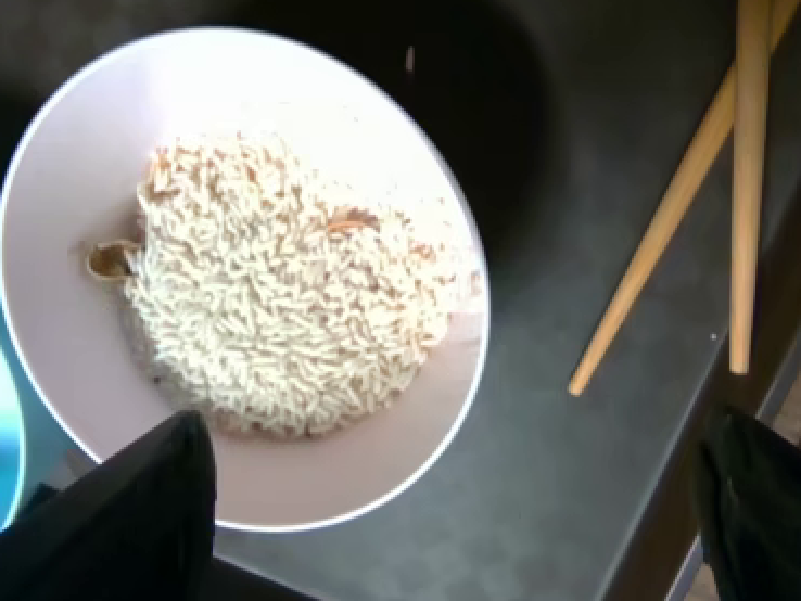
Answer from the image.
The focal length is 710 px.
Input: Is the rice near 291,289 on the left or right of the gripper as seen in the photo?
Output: The answer is left.
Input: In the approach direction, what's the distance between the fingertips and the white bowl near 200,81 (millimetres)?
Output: 99 mm forward.
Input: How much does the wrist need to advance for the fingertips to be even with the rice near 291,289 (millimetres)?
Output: 93 mm from the fingertips.
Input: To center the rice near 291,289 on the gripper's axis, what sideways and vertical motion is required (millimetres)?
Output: The gripper should go 41 mm left and 28 mm down.
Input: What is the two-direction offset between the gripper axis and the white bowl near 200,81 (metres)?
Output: It's 0.060 m left and 0.028 m up.
